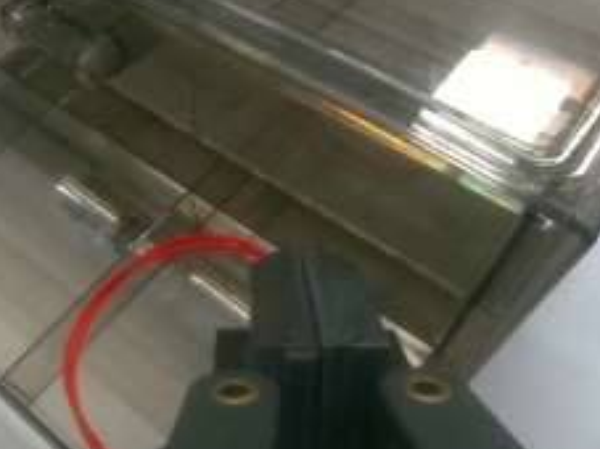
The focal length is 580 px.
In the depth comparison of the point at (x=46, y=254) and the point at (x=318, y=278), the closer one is the point at (x=318, y=278).
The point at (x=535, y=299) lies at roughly ten centimetres from the camera.
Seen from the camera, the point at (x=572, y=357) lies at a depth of nineteen centimetres.
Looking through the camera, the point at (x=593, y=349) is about nineteen centimetres away.
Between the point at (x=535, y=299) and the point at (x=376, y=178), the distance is three centimetres.
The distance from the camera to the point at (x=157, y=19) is twelve centimetres.
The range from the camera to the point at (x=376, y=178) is eleven centimetres.
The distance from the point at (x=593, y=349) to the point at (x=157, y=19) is sixteen centimetres.
